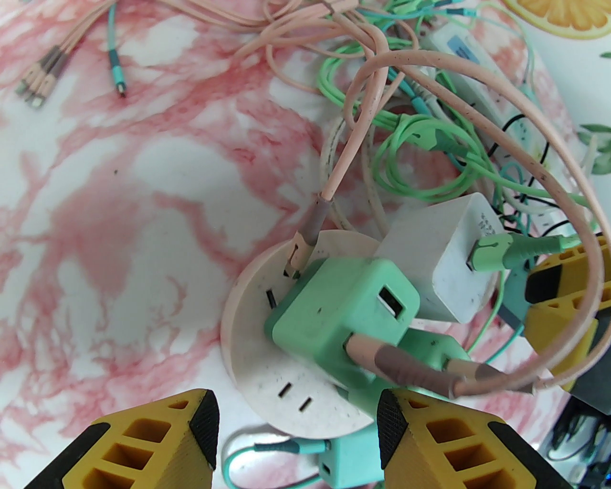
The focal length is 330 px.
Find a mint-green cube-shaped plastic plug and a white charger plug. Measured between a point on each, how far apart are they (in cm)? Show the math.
Mint-green cube-shaped plastic plug: at (340, 298), depth ≈ 9.5 cm
White charger plug: at (429, 243), depth ≈ 11.0 cm
Offset across the image ≈ 3.9 cm
Depth offset = 11.0 - 9.5 = 1.5 cm
Distance = √(offset across the image² + depth offset²) = √(3.9² + 1.5²) = 4.2 cm
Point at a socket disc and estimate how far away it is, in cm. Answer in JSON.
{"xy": [287, 393], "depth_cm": 12.9}
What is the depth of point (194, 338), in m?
0.146
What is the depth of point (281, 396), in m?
0.128
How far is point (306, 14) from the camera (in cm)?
16.0
